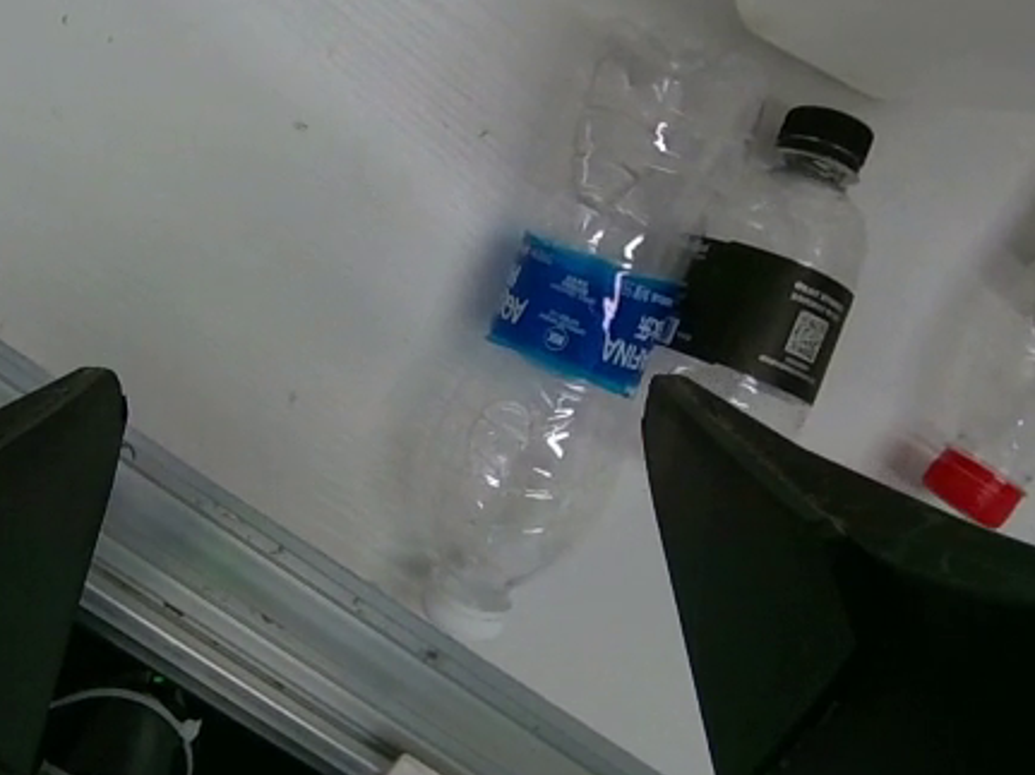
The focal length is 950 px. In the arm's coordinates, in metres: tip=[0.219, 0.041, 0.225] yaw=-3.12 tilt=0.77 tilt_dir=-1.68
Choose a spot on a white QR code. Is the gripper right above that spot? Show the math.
White QR code: pixel (805, 337)
Where the gripper would land: (334, 264)
Gap right in the image ≈ 0.158 m
Gap up in the image ≈ -0.020 m
Image right, in the arm's axes = (cos(yaw), sin(yaw)) = (cos(-3.12), sin(-3.12)) = (-1.000, -0.022)
Image up, in the arm's axes = (-sin(yaw), cos(yaw)) = (0.022, -1.000)
Move = gap right × image right + gap up × image up = 0.158 × (-1.000, -0.022) + (-0.020) × (0.022, -1.000) = (-0.158, 0.017) m
New position = tip + move = (0.219, 0.041) + (-0.158, 0.017) = (0.061, 0.058) m
Length of the move = √((-0.158)² + 0.017²) = 0.159 m
Lined up (within 0.02 m)? 0.159 ≥ 0.02, so no
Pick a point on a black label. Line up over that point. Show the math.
Black label: pixel (762, 315)
Where the gripper would land: (334, 264)
Gap right in the image ≈ 0.143 m
Gap up in the image ≈ -0.013 m
Image right, in the arm's axes = (cos(yaw), sin(yaw)) = (cos(-3.12), sin(-3.12)) = (-1.000, -0.022)
Image up, in the arm's axes = (-sin(yaw), cos(yaw)) = (0.022, -1.000)
Move = gap right × image right + gap up × image up = 0.143 × (-1.000, -0.022) + (-0.013) × (0.022, -1.000) = (-0.143, 0.010) m
New position = tip + move = (0.219, 0.041) + (-0.143, 0.010) = (0.076, 0.051) m
Length of the move = √((-0.143)² + 0.010²) = 0.143 m
Already lined up (within 0.02 m)? 0.143 ≥ 0.02, so no
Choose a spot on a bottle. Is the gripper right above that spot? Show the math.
Bottle: pixel (779, 260)
Where the gripper would land: (334, 264)
Gap right in the image ≈ 0.149 m
Gap up in the image ≈ 0.006 m
Image right, in the arm's axes = (cos(yaw), sin(yaw)) = (cos(-3.12), sin(-3.12)) = (-1.000, -0.022)
Image up, in the arm's axes = (-sin(yaw), cos(yaw)) = (0.022, -1.000)
Move = gap right × image right + gap up × image up = 0.149 × (-1.000, -0.022) + 0.006 × (0.022, -1.000) = (-0.149, -0.009) m
New position = tip + move = (0.219, 0.041) + (-0.149, -0.009) = (0.070, 0.032) m
Length of the move = √((-0.149)² + (-0.009)²) = 0.149 m
Lined up (within 0.02 m)? 0.149 ≥ 0.02, so no
